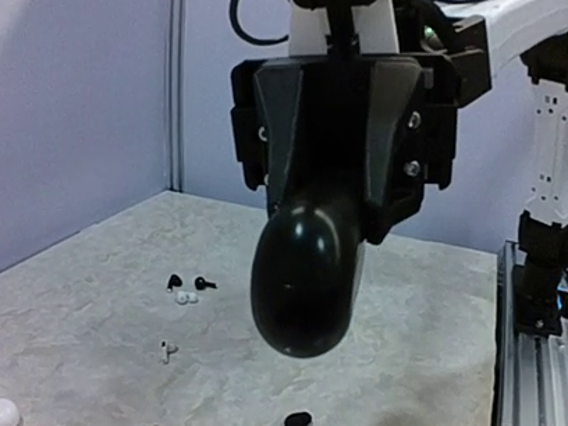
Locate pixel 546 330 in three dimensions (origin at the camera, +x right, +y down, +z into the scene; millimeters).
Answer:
(345, 157, 547)

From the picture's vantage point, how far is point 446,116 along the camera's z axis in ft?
0.652

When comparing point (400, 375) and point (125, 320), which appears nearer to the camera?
point (400, 375)

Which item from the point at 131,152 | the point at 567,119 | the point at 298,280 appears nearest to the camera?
the point at 298,280

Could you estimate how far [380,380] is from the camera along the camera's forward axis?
48.2 centimetres

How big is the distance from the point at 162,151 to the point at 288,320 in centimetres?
99.1

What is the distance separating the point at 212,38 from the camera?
0.954 meters

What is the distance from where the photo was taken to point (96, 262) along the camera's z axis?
0.703 metres

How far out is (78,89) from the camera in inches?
30.49

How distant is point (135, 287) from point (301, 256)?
59.0 cm

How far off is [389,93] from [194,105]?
2.998 ft

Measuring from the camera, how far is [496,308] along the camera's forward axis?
619mm

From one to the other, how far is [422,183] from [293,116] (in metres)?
0.068

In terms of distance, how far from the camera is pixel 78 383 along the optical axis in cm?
45.0

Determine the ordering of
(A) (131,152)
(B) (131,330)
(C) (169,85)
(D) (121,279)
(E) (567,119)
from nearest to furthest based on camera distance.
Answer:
1. (E) (567,119)
2. (B) (131,330)
3. (D) (121,279)
4. (A) (131,152)
5. (C) (169,85)

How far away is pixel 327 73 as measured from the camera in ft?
0.615

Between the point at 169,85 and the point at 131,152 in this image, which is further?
the point at 169,85

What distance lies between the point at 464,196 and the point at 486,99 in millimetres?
188

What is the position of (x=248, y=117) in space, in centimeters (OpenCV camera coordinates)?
(-1.6, -4.2, 20.8)

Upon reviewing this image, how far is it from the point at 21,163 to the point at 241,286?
410mm

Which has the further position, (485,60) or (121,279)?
(121,279)

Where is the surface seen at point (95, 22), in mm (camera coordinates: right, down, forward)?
(-346, -341, 769)

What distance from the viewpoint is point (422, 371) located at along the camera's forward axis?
49.7 centimetres
